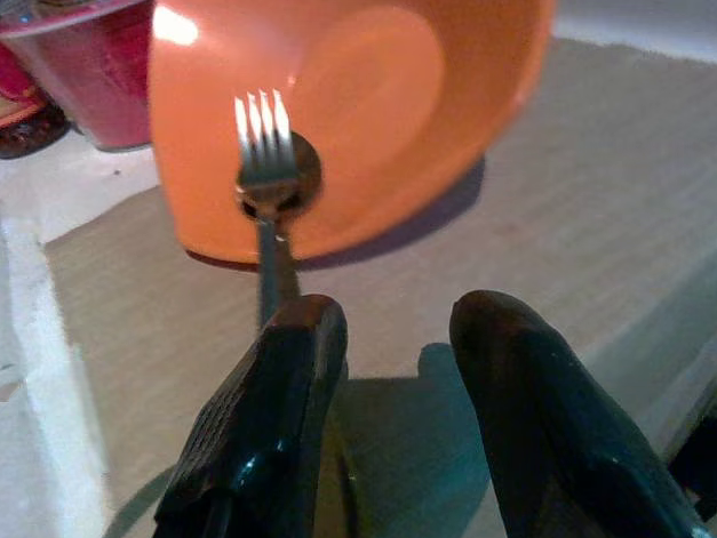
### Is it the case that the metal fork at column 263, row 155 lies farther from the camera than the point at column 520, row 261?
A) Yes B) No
A)

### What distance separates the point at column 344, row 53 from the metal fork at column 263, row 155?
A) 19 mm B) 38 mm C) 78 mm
C)

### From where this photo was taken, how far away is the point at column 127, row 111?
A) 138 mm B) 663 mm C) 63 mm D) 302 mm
D)

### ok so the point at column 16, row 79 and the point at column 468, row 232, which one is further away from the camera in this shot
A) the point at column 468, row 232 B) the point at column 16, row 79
B)

